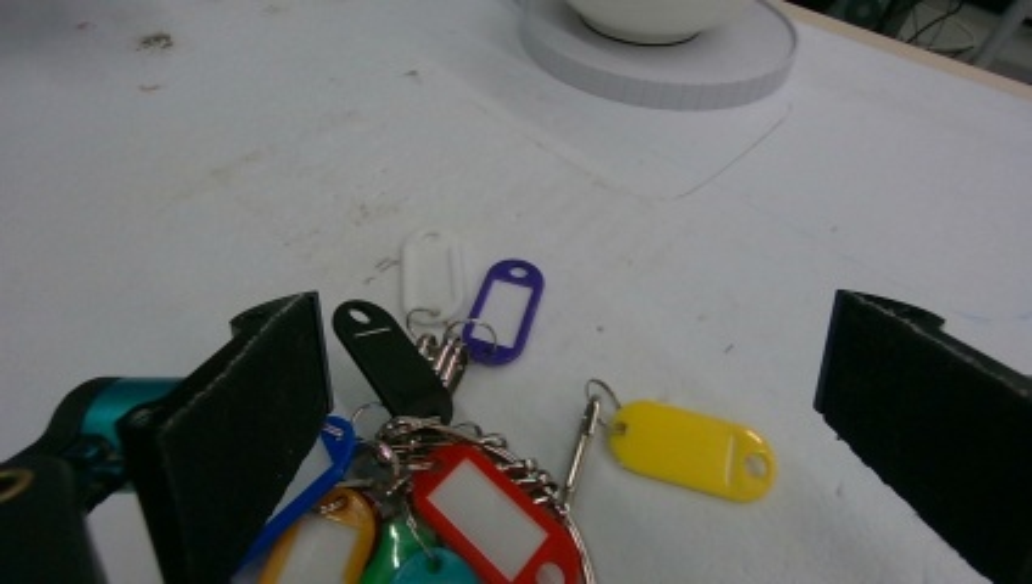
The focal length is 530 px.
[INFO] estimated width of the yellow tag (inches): 0.9
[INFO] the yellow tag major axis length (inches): 1.9
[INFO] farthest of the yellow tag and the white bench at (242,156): white bench
